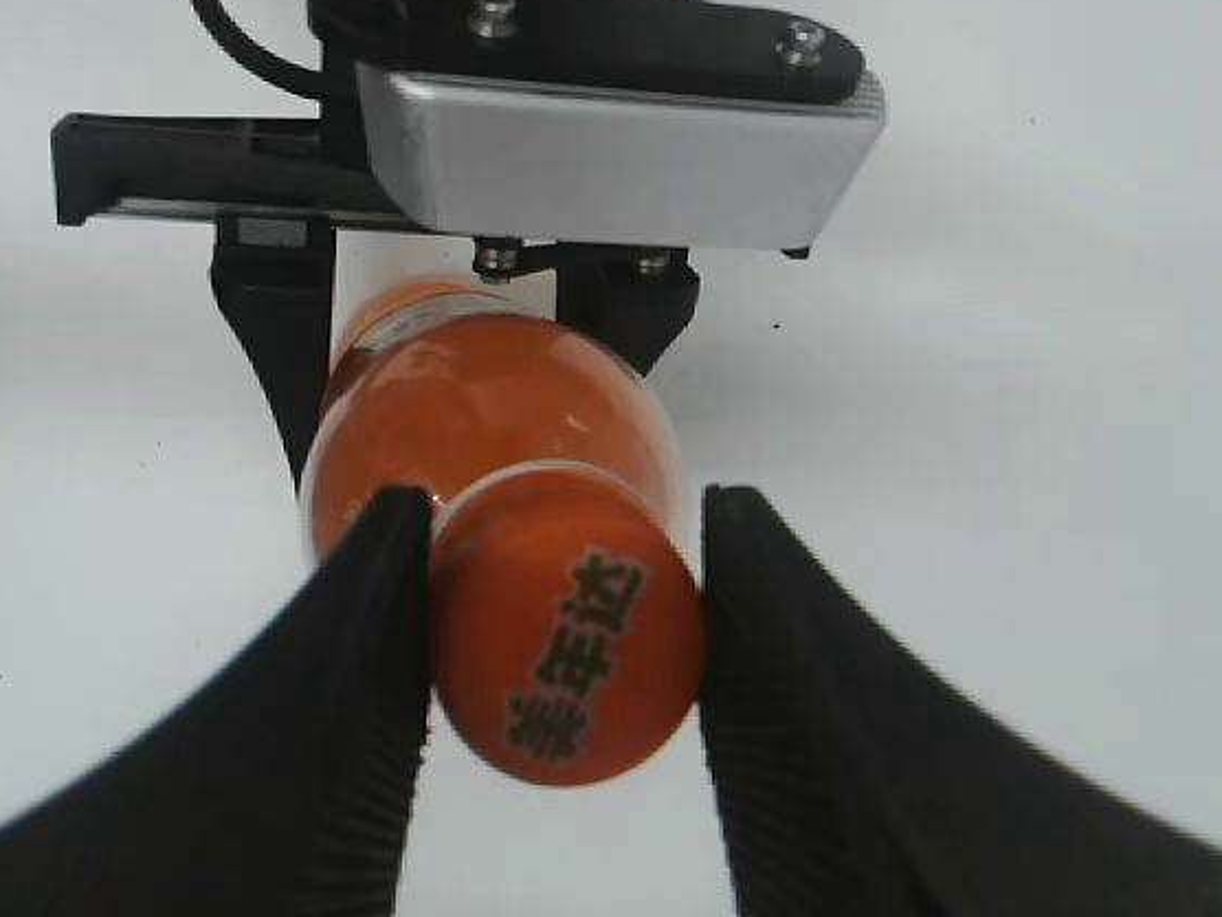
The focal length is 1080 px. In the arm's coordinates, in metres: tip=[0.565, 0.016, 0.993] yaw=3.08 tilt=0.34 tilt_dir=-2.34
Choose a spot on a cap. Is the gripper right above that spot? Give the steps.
Cap: pixel (570, 643)
Where the gripper would land: (570, 577)
Error right in the image: about -0.003 m
Error up in the image: about -0.003 m
Image right, in the arm's axes = (cos(yaw), sin(yaw)) = (cos(3.08), sin(3.08)) = (-0.998, 0.062)
Image up, in the arm's axes = (-sin(yaw), cos(yaw)) = (-0.062, -0.998)
Move = error right * image right + error up * image up = -0.003 * (-0.998, 0.062) + (-0.003) * (-0.062, -0.998) = (0.003, 0.003) m
Target = tip + move = (0.565, 0.016) + (0.003, 0.003) = (0.568, 0.019) m
Length of the move = sqrt(0.003^2 + 0.003^2) = 0.004 m
Lined up (within 0.02 m)? 0.004 < 0.02, so yes
